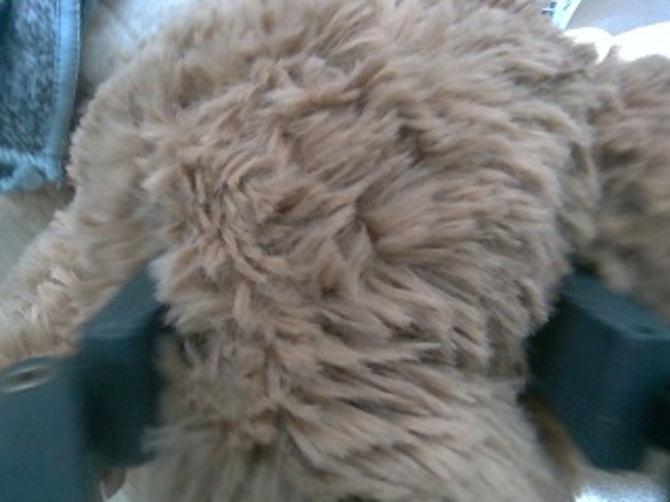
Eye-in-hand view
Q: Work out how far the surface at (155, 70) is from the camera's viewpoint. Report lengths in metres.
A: 0.09 m
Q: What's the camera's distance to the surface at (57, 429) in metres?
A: 0.05 m
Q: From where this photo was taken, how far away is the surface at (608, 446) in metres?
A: 0.07 m
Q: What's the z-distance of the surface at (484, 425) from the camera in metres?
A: 0.07 m
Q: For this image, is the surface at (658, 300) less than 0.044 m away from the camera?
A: no
